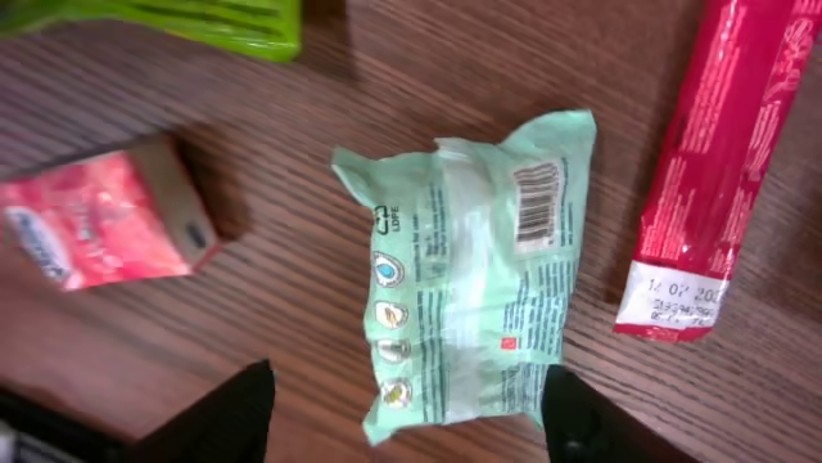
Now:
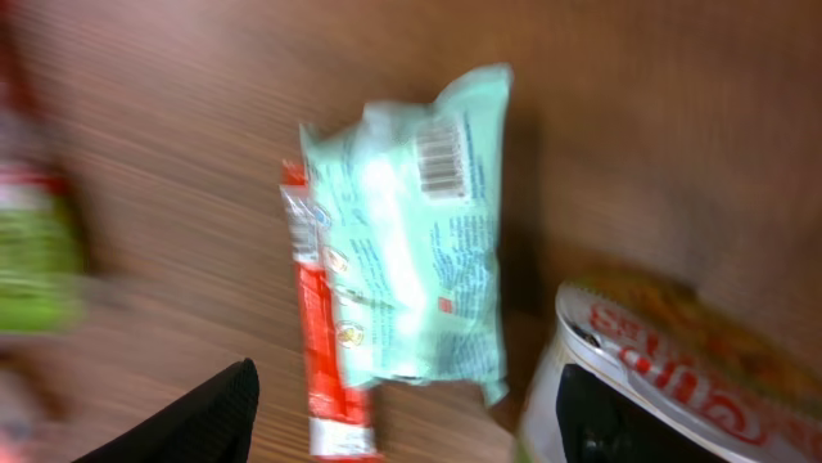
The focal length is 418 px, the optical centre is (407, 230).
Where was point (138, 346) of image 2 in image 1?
[351, 137]
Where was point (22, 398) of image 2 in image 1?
[192, 194]
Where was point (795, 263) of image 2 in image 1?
out of view
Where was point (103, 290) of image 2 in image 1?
[320, 42]
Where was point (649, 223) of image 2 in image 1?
out of view
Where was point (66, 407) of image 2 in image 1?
[237, 217]
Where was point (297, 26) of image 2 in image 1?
out of view
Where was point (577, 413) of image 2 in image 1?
on the gripper
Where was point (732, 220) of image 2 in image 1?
out of view
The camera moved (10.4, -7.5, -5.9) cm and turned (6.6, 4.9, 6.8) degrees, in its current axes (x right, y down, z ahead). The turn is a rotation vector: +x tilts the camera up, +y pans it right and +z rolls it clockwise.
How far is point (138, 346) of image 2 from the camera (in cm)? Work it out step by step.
Match in image 1: (351, 137)
Lens distortion: small
Without the rotation = (351, 137) rotated by (-6.6, -4.9, -6.8) degrees = (308, 195)
Disparity in x = 308 - 138 = 170 px
Pixels from centre = 308 - 407 = -99 px
Depth = (focal length · move right - pixels from centre · move ahead) / disparity = (418 · 10.4 - (-99) · (-5.9)) / 170 = (4347.2 - 584.1) / 170 = 3763.1 / 170 = 22.1 cm
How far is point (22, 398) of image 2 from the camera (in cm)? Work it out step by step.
Match in image 1: (192, 194)
Lens distortion: small
Without the rotation = (192, 194) rotated by (-6.6, -4.9, -6.8) degrees = (145, 271)
Disparity in y = 271 - 398 = -127 px
Pixels from centre = 271 - 230 = 41 px
Depth = (focal length · move down - pixels from centre · move ahead) / disparity = (418 · (-7.5) - 41 · (-5.9)) / (-127) = (-3135 - (-241.9)) / (-127) = -2893.1 / (-127) = 22.8 cm
